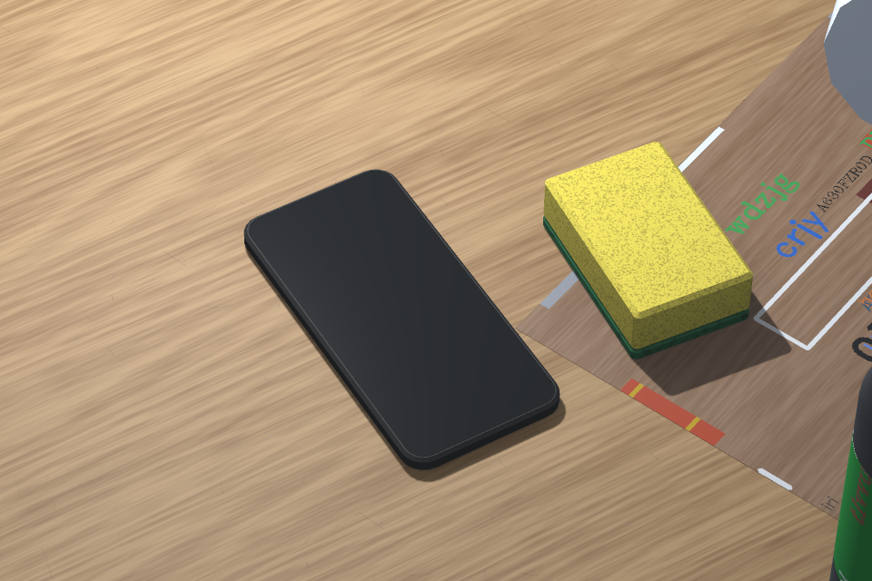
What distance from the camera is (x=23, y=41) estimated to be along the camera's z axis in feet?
5.395

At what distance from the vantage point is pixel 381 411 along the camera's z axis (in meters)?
1.493

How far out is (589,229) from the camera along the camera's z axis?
1532mm

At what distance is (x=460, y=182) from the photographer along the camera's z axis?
1.590 metres

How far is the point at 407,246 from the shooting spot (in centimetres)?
155.3

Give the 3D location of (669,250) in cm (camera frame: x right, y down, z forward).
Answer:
(10.0, -1.7, 152.4)

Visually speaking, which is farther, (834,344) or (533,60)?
(533,60)

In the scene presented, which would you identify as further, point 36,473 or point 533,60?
point 533,60

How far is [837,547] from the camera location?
4.574 ft

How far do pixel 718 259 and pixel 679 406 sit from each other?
0.218 ft

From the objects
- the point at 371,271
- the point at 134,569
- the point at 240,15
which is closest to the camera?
the point at 134,569

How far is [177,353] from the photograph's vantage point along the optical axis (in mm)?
1523

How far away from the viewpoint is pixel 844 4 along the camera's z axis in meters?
1.481

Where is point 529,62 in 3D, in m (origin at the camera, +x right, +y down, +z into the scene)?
(0.043, -0.105, 1.639)

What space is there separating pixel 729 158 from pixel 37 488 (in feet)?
1.156

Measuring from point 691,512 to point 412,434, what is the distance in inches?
4.74

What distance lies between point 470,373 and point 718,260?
11.7cm

